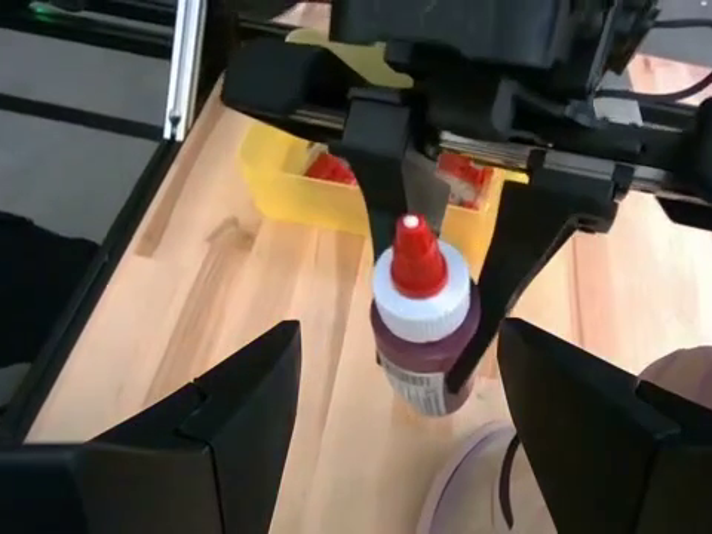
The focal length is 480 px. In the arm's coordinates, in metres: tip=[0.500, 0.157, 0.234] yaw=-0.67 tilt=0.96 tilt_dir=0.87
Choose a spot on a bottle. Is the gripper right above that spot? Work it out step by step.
Bottle: pixel (422, 321)
Where the gripper would land: (367, 505)
Error right in the image ≈ 0.005 m
Error up in the image ≈ 0.013 m
Image right, in the arm's axes = (cos(yaw), sin(yaw)) = (cos(-0.67), sin(-0.67)) = (0.784, -0.621)
Image up, in the arm's axes = (-sin(yaw), cos(yaw)) = (0.621, 0.784)
Move = error right × image right + error up × image up = 0.005 × (0.784, -0.621) + 0.013 × (0.621, 0.784) = (0.012, 0.007) m
New position = tip + move = (0.500, 0.157) + (0.012, 0.007) = (0.512, 0.164) m
Distance to move = √(0.012² + 0.007²) = 0.014 m
Lined up (within 0.02 m)? 0.014 < 0.02, so yes
